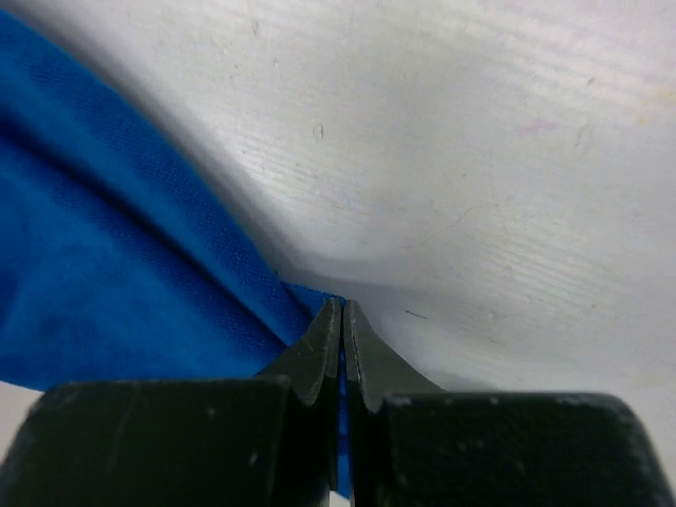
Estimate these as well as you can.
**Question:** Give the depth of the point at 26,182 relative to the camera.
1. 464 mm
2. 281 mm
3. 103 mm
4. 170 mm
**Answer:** 4. 170 mm

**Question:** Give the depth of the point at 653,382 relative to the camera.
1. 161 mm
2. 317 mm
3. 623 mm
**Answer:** 1. 161 mm

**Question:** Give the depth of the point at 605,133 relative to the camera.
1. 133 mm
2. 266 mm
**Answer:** 1. 133 mm

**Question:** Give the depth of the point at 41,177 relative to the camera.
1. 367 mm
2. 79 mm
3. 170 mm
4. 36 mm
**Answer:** 3. 170 mm

